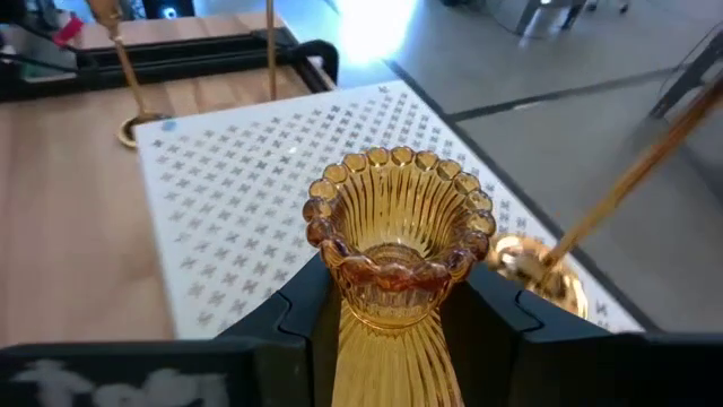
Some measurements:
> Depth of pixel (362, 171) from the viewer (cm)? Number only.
10.3
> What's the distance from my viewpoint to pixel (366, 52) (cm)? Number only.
235.4
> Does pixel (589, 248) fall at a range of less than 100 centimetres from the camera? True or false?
false
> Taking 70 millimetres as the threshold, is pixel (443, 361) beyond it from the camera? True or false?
true
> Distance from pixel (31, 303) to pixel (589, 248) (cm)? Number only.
175.5
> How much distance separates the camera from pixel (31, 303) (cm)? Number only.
29.1
